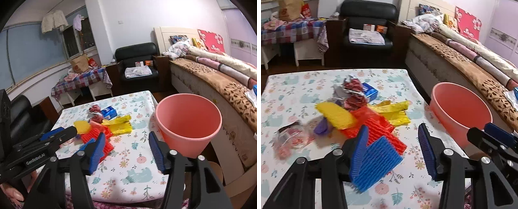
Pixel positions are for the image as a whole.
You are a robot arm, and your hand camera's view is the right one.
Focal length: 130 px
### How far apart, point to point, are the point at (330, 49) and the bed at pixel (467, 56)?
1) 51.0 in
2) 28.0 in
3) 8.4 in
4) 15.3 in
1

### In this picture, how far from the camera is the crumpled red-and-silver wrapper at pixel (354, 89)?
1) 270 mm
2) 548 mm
1

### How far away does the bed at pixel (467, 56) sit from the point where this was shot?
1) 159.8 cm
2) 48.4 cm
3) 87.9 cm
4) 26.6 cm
3

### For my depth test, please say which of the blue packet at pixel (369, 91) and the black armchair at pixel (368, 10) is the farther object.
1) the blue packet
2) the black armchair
2

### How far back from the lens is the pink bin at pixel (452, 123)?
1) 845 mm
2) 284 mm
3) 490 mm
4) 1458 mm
2

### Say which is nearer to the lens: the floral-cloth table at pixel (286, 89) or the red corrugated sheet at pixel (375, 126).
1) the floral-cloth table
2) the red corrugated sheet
2

